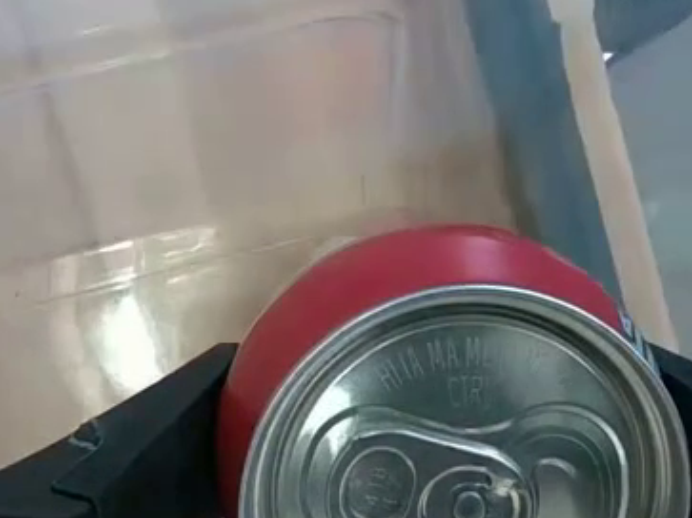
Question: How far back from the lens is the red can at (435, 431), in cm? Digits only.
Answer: 7.6

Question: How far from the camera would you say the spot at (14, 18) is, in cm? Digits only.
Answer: 21.1

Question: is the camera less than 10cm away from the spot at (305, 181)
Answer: no

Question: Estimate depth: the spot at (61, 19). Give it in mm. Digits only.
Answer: 211

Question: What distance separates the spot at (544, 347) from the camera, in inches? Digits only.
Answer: 3.0

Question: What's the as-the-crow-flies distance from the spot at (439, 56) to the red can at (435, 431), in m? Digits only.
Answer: 0.167

